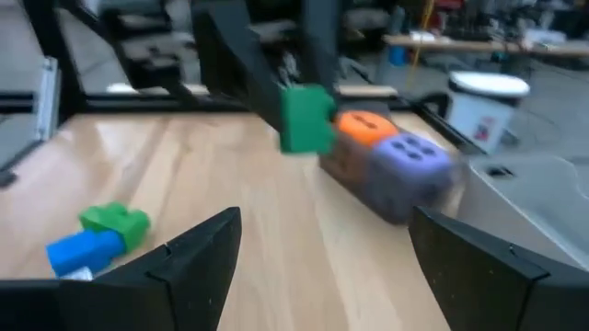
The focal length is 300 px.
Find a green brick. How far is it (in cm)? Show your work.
Location: (307, 134)
Edge pixels: (307, 85), (307, 152)
Apparent size = 152 - 85 = 67 px
Real size ≈ 3.2 cm
Depth = focal length × real size / apparent size = 300 × 3.2 / 67 = 14.3 cm
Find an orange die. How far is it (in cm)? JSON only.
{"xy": [364, 125], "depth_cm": 40.9}
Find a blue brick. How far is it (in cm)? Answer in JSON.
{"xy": [88, 248], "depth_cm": 27.0}
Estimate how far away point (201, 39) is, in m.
0.161
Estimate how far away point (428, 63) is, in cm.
443.5
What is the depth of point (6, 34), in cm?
351.9
